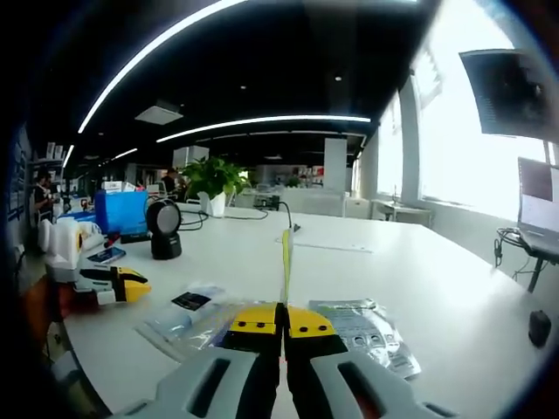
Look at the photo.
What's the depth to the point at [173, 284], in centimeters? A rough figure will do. 26 cm.
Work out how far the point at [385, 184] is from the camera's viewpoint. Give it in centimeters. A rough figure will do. 323 cm.
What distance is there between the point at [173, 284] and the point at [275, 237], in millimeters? 373 mm.
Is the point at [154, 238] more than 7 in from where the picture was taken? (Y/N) Y.
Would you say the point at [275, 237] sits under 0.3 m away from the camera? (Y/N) N.
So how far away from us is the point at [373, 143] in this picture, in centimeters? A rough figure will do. 431 cm.
